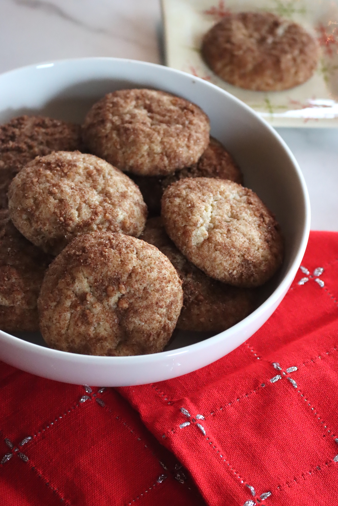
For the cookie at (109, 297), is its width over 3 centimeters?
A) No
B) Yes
B
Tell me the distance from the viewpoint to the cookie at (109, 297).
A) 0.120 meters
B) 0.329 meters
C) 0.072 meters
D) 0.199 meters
B
